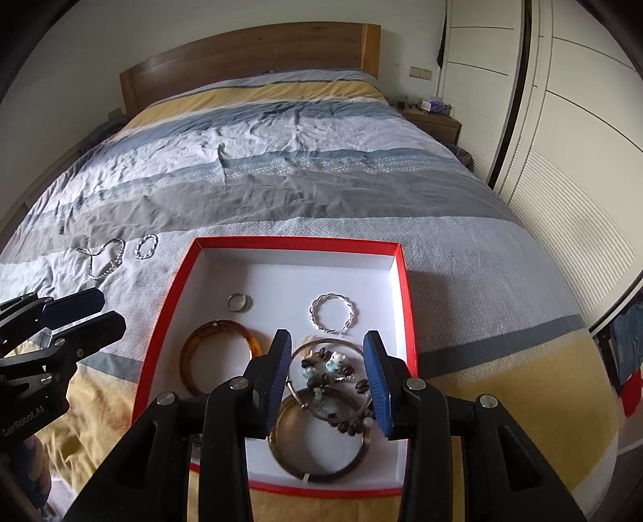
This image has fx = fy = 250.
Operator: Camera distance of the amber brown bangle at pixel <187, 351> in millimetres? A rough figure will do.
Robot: 186
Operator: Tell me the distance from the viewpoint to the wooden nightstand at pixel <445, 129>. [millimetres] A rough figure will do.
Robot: 1232
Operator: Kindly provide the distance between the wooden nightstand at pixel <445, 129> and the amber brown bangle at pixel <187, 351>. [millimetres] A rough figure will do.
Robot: 1667
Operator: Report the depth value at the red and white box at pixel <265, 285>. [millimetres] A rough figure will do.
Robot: 234
